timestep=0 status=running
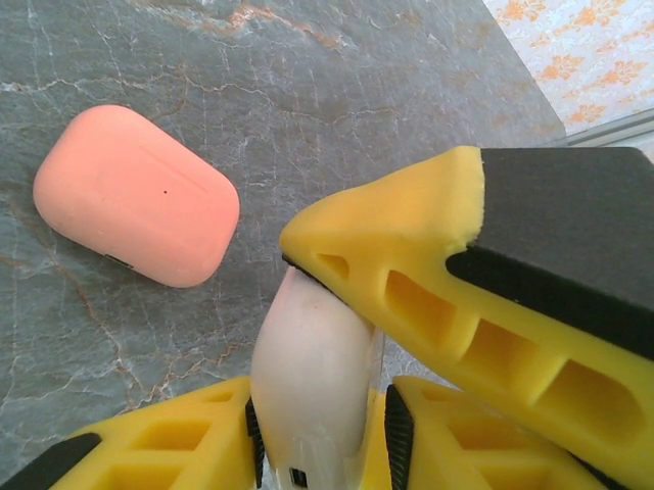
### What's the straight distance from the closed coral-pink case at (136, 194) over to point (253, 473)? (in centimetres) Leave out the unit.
8.4

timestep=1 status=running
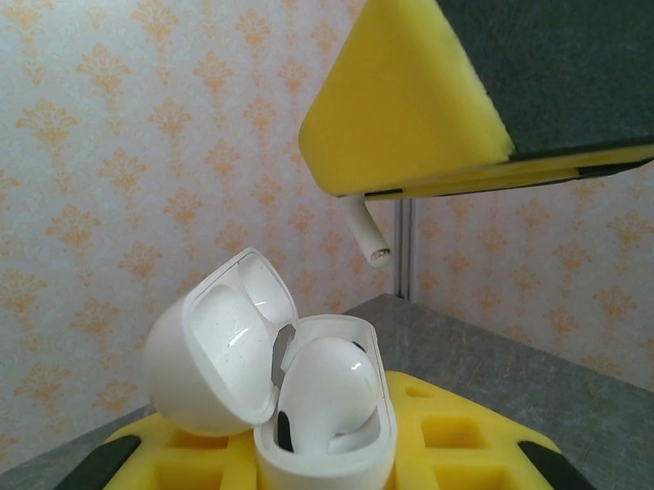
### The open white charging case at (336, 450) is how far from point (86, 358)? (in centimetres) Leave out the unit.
58.6

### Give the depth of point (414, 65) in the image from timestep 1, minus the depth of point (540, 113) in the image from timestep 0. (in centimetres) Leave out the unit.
-52.6

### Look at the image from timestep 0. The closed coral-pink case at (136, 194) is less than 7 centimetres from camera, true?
No

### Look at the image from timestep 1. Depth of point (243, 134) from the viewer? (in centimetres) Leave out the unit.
62.1

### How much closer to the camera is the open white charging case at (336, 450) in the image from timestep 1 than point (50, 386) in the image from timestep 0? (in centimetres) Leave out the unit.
5.6

